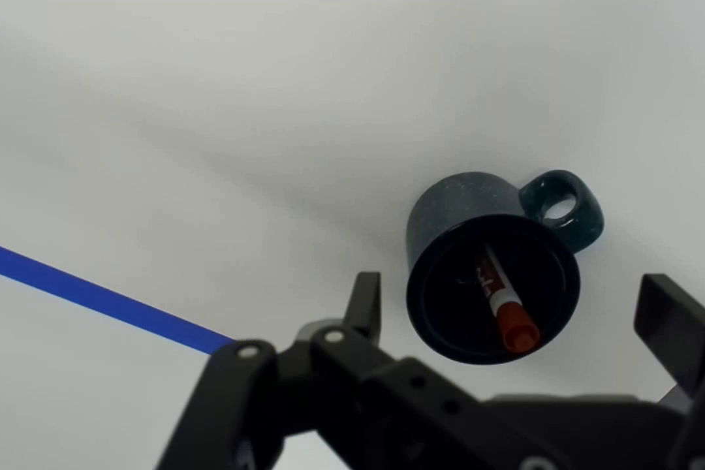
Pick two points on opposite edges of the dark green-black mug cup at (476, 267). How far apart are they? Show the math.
Physical span ~ 9.6 cm
Edges: (410, 268), (577, 266)
Apparent span = sqrt((577 - 410)**2 + (268 - 266)**2) = 167 px
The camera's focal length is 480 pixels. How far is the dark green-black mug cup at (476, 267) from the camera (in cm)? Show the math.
Depth = focal length * physical span / apparent span = 480 * 9.6 / 167 = 27.6 cm
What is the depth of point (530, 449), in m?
0.072
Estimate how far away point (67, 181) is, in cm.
32.5
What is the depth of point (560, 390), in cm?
43.9
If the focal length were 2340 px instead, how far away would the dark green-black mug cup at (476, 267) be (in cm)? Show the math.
Depth = focal length * physical span / apparent span = 2340 * 9.6 / 167 = 134.5 cm
